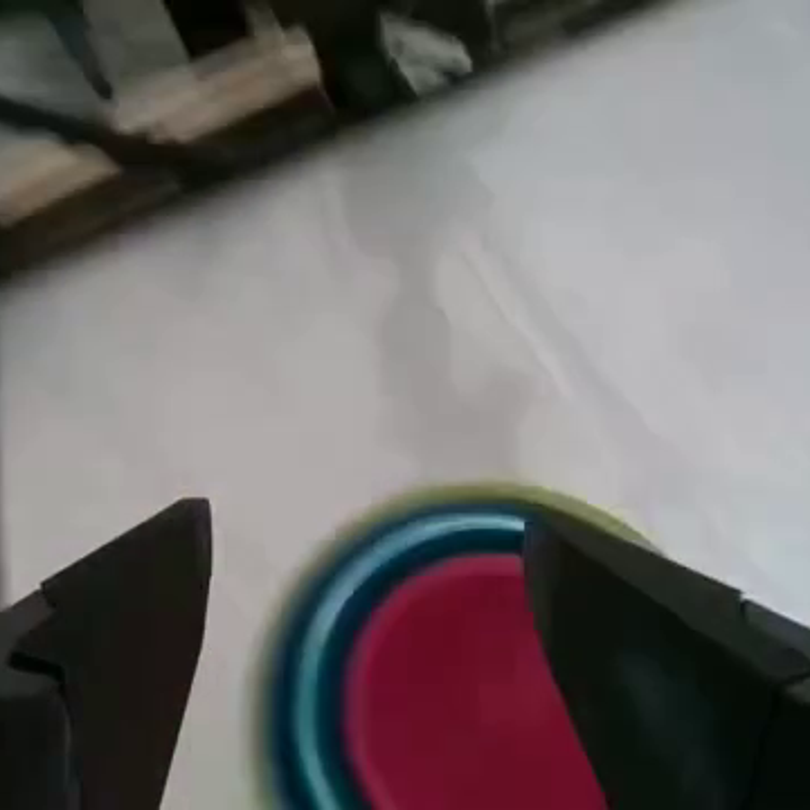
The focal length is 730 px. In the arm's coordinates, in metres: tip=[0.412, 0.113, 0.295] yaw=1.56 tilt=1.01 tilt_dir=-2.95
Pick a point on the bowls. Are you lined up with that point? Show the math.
Bowls: at (455, 653)
Spot straight below the gripper: (510, 780)
Offset right in the picture: about -0.013 m
Offset up in the picture: about 0.046 m
Picture right, in the arm's axes = (cos(yaw), sin(yaw)) = (cos(1.56), sin(1.56)) = (0.011, 1.000)
Picture up, in the arm's axes = (-sin(yaw), cos(yaw)) = (-1.000, 0.011)
Move = offset right * picture right + offset up * picture up = -0.013 * (0.011, 1.000) + 0.046 * (-1.000, 0.011) = (-0.046, -0.012) m
Goal = tip + move = (0.412, 0.113) + (-0.046, -0.012) = (0.366, 0.101) m
Length of the move = sqrt((-0.046)^2 + (-0.012)^2) = 0.048 m
Lined up (within 0.02 m)? 0.048 >= 0.02, so no
